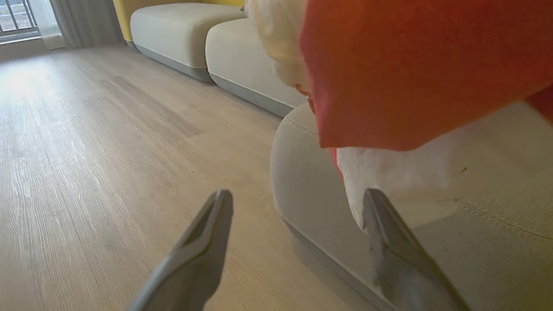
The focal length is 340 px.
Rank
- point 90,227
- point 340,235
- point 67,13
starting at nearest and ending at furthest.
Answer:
point 340,235
point 90,227
point 67,13

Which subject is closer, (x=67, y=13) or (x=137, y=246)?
(x=137, y=246)

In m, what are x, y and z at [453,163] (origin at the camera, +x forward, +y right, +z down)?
(0.113, 0.063, 0.003)

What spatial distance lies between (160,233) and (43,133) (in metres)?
0.952

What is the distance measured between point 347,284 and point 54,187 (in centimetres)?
96.6

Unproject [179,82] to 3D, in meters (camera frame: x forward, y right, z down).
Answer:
(1.962, -0.550, -0.415)

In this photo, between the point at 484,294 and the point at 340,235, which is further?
the point at 340,235

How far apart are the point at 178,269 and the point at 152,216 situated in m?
0.929

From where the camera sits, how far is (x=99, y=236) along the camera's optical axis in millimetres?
888

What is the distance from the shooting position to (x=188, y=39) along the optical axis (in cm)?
178.2

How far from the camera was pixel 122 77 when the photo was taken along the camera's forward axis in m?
2.127

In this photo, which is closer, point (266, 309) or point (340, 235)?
point (340, 235)

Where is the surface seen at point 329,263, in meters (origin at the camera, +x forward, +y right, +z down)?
(0.654, 0.105, 0.216)

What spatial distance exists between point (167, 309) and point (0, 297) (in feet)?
3.028

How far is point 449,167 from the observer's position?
114 millimetres

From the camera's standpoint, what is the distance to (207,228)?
3.48 inches

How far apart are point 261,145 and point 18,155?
0.921m

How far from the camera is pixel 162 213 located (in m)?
0.952

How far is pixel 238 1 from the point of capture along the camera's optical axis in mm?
2218

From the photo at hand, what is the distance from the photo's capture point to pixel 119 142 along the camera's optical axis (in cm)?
135.7

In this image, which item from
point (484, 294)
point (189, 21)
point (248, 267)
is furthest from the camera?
point (189, 21)

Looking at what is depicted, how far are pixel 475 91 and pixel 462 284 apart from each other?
0.378m

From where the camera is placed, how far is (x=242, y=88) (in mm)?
1522
